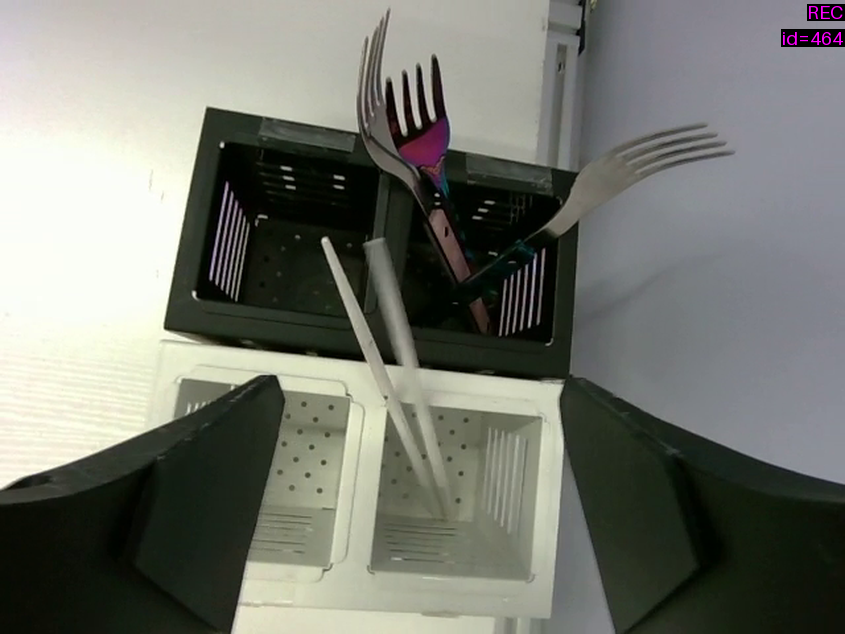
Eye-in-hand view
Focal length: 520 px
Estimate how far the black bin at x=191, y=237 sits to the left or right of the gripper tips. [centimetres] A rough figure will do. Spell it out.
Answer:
Left by ten centimetres
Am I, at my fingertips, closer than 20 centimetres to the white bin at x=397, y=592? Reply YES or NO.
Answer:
YES
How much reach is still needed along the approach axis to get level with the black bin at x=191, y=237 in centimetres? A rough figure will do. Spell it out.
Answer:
Nine centimetres
